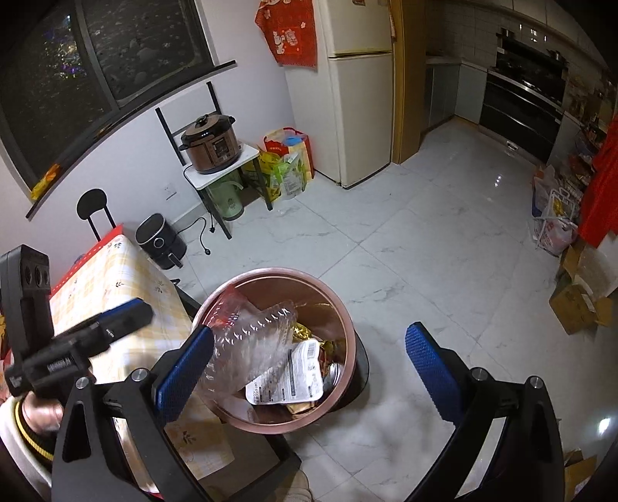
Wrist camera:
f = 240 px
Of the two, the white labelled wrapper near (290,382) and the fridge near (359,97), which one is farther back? The fridge.
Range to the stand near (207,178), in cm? Approximately 109.3 cm.
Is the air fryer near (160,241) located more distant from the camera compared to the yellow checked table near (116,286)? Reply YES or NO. YES.
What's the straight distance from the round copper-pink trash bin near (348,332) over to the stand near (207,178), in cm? Approximately 108.8 cm.
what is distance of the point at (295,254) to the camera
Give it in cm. Approximately 127.9 cm.
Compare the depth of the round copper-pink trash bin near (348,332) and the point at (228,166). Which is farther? The point at (228,166).
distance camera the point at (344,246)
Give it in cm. Approximately 125.9 cm.
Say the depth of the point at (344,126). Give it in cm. Approximately 112.5 cm.
